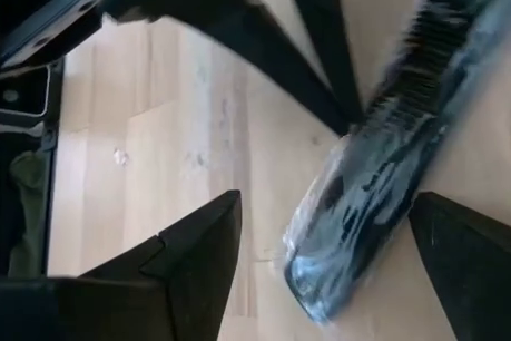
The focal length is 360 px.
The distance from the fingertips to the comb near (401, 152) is 0.03 meters.
